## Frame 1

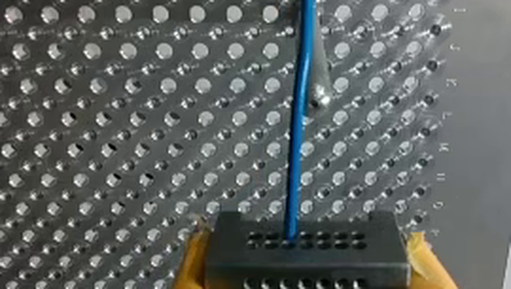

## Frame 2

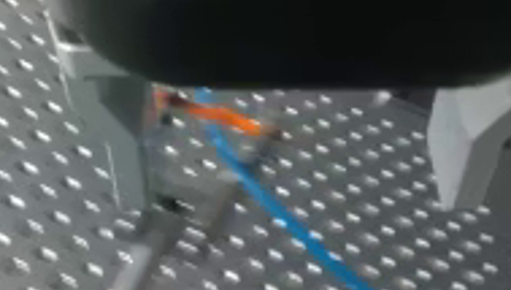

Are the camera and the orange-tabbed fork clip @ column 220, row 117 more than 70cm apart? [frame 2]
No.
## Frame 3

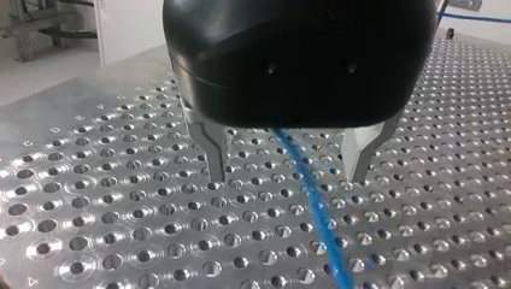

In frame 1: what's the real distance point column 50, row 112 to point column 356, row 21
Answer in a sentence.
The actual distance between point column 50, row 112 and point column 356, row 21 is close to 18.6cm.
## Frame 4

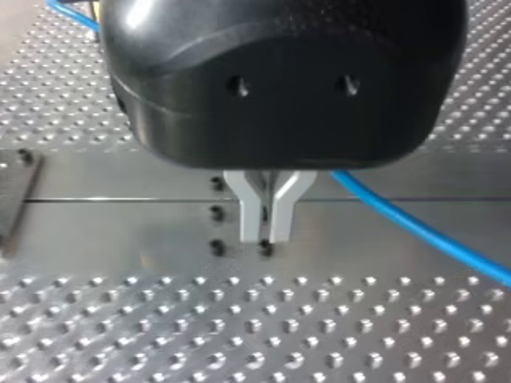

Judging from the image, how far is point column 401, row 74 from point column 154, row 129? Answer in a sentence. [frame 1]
Going straight from point column 401, row 74 to point column 154, row 129 covers 14.9cm.
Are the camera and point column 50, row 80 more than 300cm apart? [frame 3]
No.
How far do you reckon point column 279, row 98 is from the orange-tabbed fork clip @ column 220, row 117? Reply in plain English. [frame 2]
Straight-line distance, point column 279, row 98 to the orange-tabbed fork clip @ column 220, row 117: 4.4cm.
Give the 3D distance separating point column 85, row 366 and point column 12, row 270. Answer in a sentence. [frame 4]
The distance from point column 85, row 366 to point column 12, row 270 is 8.3cm.
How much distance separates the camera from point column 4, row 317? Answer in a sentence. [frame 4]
Seen from the camera, point column 4, row 317 lies at a depth of 26.3cm.
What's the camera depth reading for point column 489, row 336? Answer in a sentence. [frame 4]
The range from the camera to point column 489, row 336 is 26.8cm.
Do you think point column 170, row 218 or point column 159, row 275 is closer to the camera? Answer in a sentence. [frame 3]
In the comparison between point column 170, row 218 and point column 159, row 275, the closer to the camera is point column 159, row 275.
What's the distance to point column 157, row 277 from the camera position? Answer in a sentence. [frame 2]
Relative to the camera, point column 157, row 277 sits at a depth of 35.8cm.
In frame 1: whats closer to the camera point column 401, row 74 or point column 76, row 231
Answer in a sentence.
Point column 401, row 74 and point column 76, row 231 differ in depth, and the closer of them is point column 401, row 74.
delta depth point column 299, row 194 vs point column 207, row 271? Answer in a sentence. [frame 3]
The distance from the camera to point column 299, row 194 minus the distance to point column 207, row 271 comes out to 5.4cm.
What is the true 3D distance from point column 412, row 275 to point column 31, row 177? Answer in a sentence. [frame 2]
distance from point column 412, row 275 to point column 31, row 177 is roughly 19.3cm
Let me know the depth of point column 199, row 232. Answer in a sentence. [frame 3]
From where the picture was taken, point column 199, row 232 is about 18.8cm away.
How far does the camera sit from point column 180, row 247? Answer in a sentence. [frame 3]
Looking through the camera, point column 180, row 247 is about 17.9cm away.
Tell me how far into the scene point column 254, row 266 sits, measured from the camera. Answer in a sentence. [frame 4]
Along the camera's viewing axis, point column 254, row 266 is 29.5cm out.
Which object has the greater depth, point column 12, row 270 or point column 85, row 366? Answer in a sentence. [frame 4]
Comparing point column 12, row 270 with point column 85, row 366, the object at greater depth is point column 12, row 270.
